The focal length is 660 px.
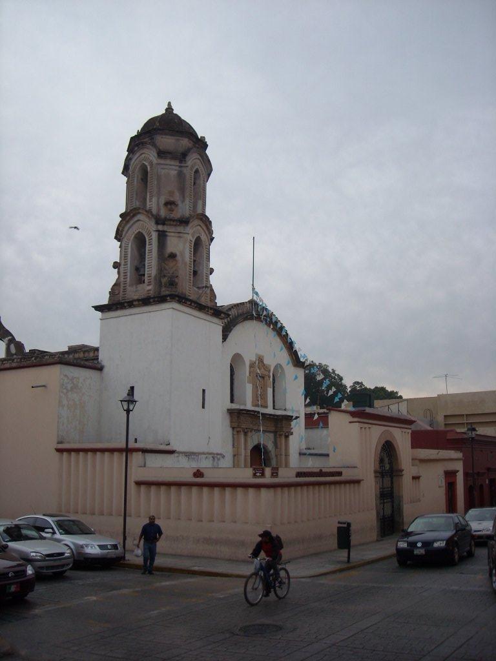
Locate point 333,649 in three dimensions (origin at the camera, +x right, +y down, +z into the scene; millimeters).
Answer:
(1116, 4166, 8625)

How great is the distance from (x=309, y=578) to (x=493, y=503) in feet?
99.7

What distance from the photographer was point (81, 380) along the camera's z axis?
948 inches

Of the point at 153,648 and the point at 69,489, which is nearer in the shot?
the point at 153,648

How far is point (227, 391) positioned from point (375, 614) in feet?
55.2

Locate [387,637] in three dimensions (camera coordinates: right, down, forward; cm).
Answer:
(195, 430, 925)

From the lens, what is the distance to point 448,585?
1393 cm

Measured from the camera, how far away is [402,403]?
60094 millimetres

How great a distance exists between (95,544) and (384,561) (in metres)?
8.06

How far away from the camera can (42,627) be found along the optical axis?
1035cm

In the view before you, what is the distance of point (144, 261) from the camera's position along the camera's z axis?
2609 centimetres

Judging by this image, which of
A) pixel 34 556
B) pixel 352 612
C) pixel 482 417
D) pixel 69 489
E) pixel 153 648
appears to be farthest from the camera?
pixel 482 417

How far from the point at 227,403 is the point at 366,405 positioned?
10.9 metres

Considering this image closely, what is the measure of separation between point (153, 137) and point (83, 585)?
61.4 feet

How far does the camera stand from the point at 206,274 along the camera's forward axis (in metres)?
26.8

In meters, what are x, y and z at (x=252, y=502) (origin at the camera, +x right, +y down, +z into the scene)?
(0.13, 4.67, 17.92)

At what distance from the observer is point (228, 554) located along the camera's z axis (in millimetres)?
18047

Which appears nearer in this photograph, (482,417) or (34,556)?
(34,556)

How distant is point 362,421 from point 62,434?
1042 centimetres

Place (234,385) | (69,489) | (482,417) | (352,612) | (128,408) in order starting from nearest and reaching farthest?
(352,612) < (128,408) < (69,489) < (234,385) < (482,417)

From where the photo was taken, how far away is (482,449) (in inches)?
1576

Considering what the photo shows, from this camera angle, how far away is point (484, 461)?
132 ft

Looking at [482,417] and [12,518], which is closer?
[12,518]
